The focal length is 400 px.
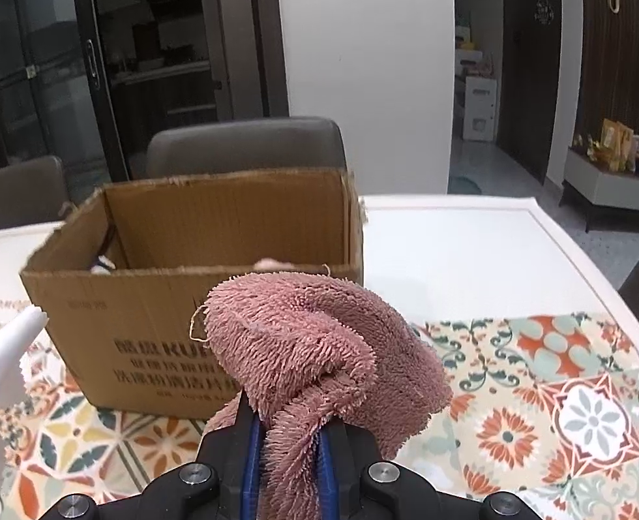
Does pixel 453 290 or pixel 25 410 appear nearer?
pixel 25 410

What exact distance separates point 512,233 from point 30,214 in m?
0.899

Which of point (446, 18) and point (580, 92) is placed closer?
point (446, 18)

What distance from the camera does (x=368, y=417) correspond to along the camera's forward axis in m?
0.109

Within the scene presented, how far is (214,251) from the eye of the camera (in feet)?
1.229

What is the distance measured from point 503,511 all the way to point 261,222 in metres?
0.319

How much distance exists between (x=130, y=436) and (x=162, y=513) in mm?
275

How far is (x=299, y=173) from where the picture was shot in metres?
0.331

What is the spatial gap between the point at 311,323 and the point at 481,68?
12.818 ft

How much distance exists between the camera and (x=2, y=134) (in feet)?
4.706

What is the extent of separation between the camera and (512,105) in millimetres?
2935

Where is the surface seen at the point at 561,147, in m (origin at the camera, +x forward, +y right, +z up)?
(2.276, 1.625, 0.772)

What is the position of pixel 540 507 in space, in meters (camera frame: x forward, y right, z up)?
(0.219, 0.166, -0.174)

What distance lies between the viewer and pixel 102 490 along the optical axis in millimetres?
237

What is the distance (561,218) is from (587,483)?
236.0 centimetres

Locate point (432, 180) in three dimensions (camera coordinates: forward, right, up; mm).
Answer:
(1495, 438, 309)

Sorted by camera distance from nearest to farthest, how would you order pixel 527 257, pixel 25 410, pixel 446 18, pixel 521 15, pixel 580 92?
pixel 25 410 → pixel 527 257 → pixel 446 18 → pixel 580 92 → pixel 521 15

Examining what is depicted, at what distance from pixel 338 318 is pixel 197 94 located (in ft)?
11.356

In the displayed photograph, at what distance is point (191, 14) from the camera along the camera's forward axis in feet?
9.898

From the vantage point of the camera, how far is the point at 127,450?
27.1 cm

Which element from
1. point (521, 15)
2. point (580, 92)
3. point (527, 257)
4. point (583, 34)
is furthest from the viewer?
point (521, 15)

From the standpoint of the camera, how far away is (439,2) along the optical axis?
1.129 metres
